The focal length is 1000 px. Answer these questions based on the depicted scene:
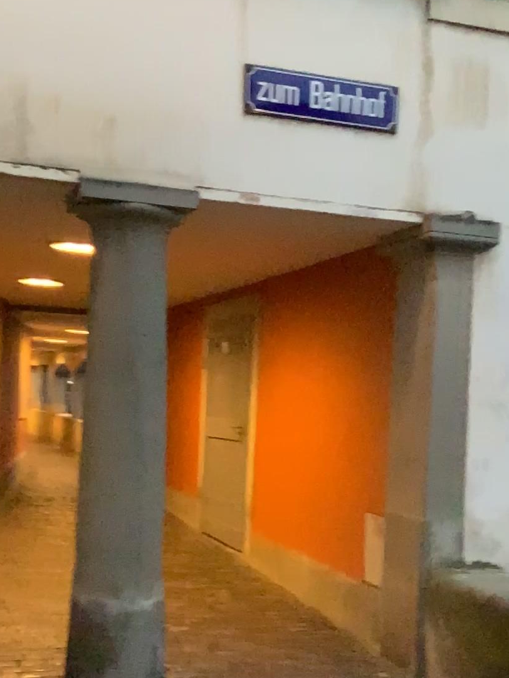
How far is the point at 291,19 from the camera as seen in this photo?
4696 mm

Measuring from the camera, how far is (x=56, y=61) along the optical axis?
4.35 m

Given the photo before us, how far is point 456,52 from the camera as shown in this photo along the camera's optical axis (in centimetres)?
497

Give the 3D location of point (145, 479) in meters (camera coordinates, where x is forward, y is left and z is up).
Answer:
(4.39, 0.48, -0.62)

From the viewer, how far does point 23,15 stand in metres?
4.33

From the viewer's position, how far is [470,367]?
4.87 metres

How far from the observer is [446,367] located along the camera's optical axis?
16.0 ft

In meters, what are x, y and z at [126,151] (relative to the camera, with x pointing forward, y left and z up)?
(4.40, 0.54, 0.80)

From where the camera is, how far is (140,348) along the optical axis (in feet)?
14.5

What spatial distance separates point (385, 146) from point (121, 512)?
6.90ft

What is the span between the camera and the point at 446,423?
16.0 ft

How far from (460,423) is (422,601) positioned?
2.95 ft

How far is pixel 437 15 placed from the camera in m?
4.93

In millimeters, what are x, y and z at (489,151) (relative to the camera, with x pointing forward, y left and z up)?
(4927, -1150, 918)
